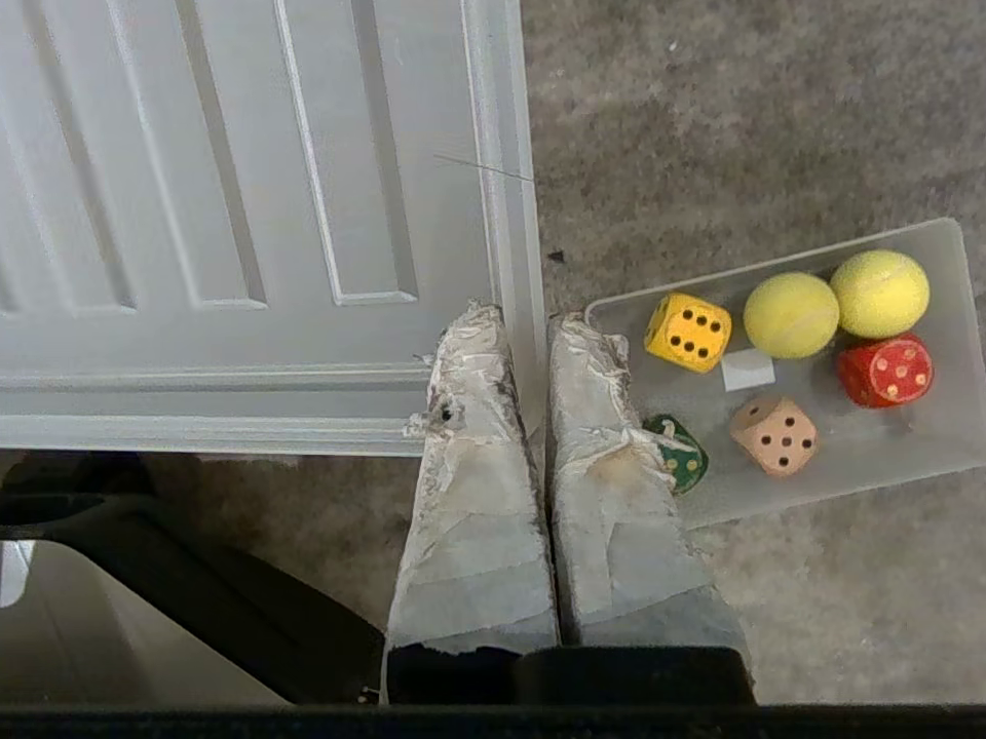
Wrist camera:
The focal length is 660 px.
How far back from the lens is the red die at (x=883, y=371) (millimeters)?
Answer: It's 499 mm away.
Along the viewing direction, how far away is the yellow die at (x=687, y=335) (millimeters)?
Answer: It's 501 mm away.
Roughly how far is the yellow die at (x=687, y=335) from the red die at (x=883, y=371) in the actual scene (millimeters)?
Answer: Approximately 152 mm.
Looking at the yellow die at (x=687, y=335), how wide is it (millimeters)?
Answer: I'd say 58 mm.
